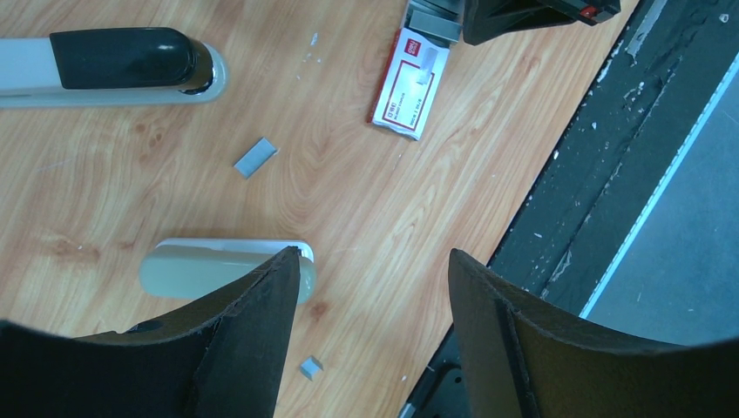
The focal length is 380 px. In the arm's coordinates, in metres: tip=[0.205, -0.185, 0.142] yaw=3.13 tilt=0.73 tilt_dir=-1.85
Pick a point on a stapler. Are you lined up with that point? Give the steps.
Stapler: at (124, 65)
Spot straight below the gripper: (331, 201)
Offset right in the image: about -0.106 m
Offset up in the image: about 0.079 m
Image right, in the arm's axes = (cos(yaw), sin(yaw)) = (cos(3.13), sin(3.13)) = (-1.000, 0.012)
Image up, in the arm's axes = (-sin(yaw), cos(yaw)) = (-0.012, -1.000)
Move = offset right * image right + offset up * image up = -0.106 * (-1.000, 0.012) + 0.079 * (-0.012, -1.000) = (0.105, -0.080) m
Goal = tip + move = (0.205, -0.185) + (0.105, -0.080) = (0.310, -0.265) m
Length of the move = sqrt(0.105^2 + (-0.080)^2) = 0.132 m
Lined up (within 0.02 m)? 0.132 >= 0.02, so no
